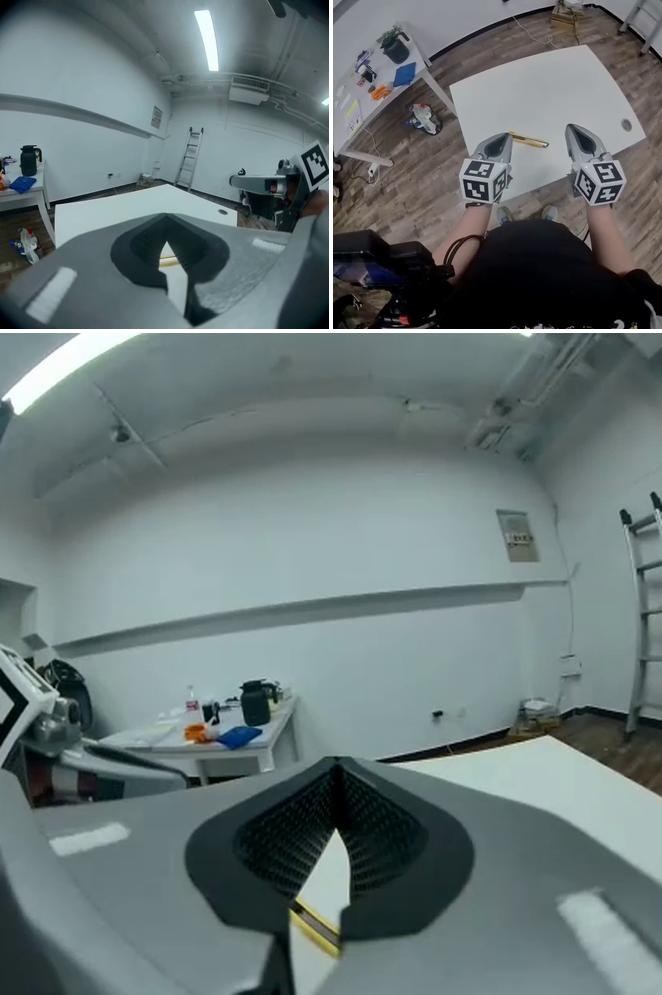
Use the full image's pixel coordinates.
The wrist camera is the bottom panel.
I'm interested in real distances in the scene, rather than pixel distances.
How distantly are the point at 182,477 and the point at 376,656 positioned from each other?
8.160 ft

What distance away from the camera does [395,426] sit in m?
1.55

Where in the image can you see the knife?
[312,926]

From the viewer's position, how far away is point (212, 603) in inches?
70.62

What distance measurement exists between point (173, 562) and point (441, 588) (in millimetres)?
2268

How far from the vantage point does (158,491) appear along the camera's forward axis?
1733mm

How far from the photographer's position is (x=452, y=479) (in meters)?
1.65

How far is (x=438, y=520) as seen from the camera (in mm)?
1685

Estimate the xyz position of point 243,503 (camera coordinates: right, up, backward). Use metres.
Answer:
(-0.773, 1.355, -1.725)

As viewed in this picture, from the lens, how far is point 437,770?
0.51m

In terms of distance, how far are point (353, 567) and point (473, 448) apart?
1875mm

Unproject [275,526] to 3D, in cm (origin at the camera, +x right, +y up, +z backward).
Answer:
(-45.9, 110.2, -173.3)

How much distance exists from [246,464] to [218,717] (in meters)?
2.13

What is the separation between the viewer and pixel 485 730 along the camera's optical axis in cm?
183.0

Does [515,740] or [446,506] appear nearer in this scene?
[515,740]

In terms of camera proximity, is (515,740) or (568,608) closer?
(515,740)

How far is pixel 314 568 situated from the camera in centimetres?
174.7
